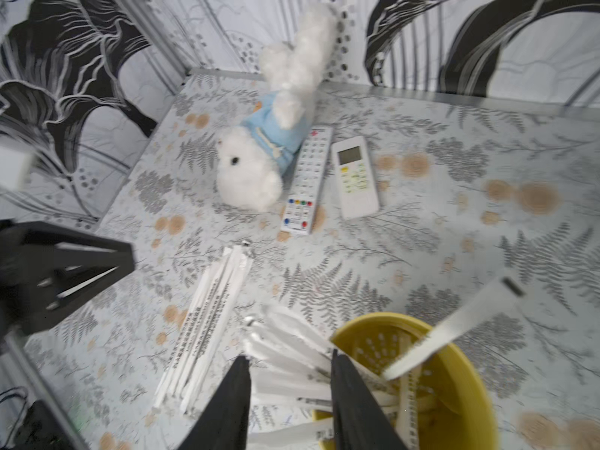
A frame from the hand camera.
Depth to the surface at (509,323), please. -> Roughly 29.2 cm from the viewpoint.
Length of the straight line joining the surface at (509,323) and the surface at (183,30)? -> 78.4 cm or so.
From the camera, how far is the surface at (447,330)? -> That's 16.4 cm.
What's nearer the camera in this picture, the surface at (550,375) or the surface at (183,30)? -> Should be the surface at (550,375).
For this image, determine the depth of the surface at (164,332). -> 42.1 cm from the camera.
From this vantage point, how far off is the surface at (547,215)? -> Somewhere near 31.5 cm.
